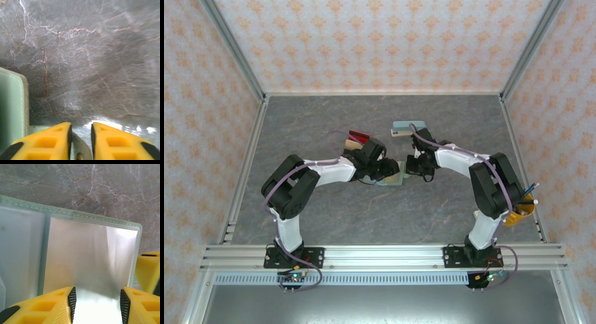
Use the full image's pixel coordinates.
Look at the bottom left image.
Input: How long is a straight line from the fingertips to the sage-green card holder at pixel <21, 247>? (in inches)
Output: 2.3in
